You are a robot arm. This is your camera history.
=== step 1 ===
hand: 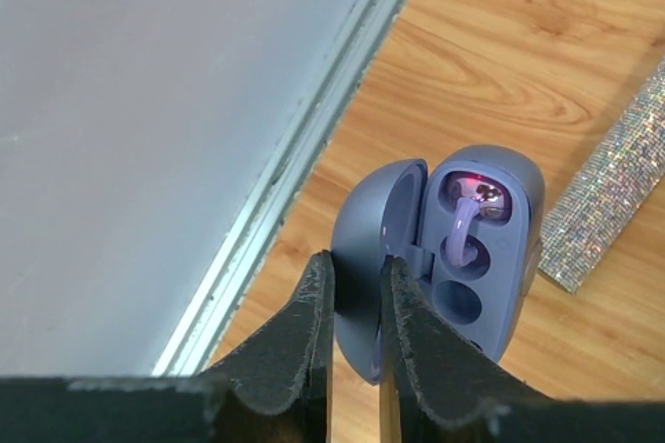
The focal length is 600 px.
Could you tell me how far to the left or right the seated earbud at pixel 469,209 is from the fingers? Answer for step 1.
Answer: 1.0 in right
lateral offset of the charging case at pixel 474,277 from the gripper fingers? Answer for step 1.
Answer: 1.1 in right
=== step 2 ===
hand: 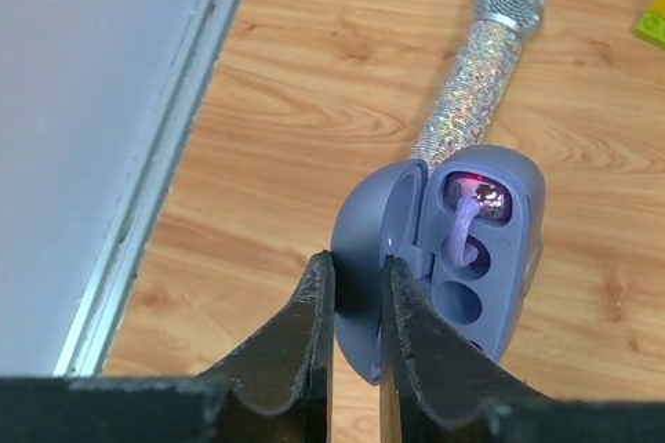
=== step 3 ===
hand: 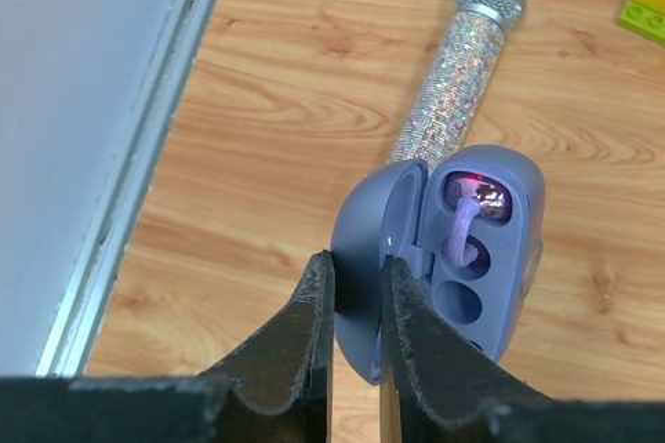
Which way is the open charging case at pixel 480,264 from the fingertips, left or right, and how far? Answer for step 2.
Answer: 1.2 in right
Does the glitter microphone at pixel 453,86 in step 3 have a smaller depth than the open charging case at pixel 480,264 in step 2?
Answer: no
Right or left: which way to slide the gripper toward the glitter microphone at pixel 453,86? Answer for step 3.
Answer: right
